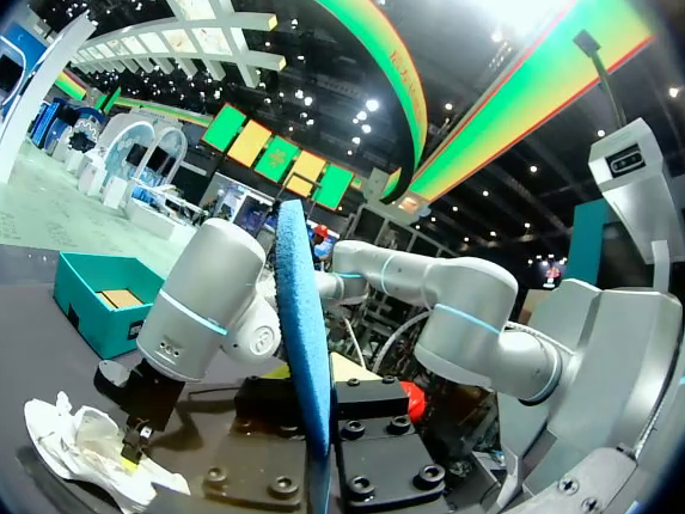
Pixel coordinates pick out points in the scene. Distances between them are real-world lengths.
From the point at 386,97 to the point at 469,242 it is 520 cm.
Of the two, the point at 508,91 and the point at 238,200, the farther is the point at 238,200.
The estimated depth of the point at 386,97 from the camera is 412 cm.
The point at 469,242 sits 734 cm from the camera.
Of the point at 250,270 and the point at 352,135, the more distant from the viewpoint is the point at 352,135.
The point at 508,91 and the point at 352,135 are 478 cm apart.
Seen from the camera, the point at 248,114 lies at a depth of 651 cm.
